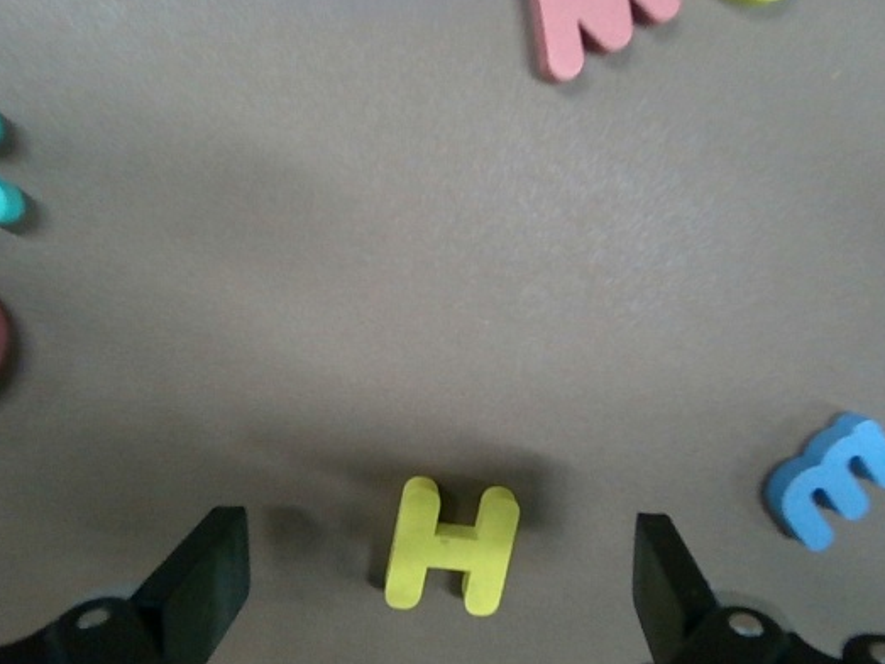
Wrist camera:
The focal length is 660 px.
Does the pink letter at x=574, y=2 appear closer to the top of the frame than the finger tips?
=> yes
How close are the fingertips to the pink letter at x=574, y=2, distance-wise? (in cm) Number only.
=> 13.3
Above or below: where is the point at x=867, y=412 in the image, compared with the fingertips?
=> above
